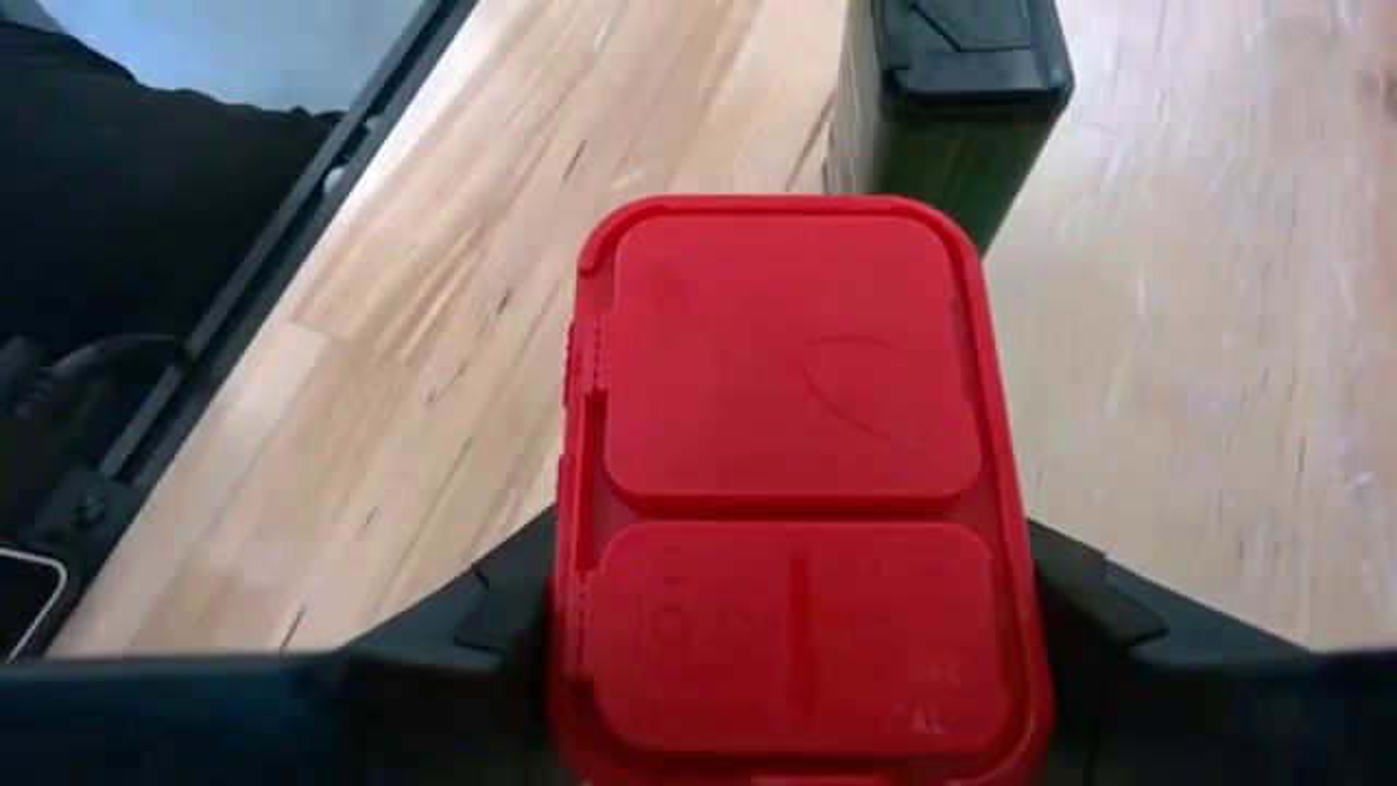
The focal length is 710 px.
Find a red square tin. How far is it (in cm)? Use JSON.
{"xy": [791, 492], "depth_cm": 7.0}
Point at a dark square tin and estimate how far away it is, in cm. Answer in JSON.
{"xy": [946, 99], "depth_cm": 11.4}
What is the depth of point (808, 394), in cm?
7.5
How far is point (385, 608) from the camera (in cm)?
17.4
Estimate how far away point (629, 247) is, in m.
0.08
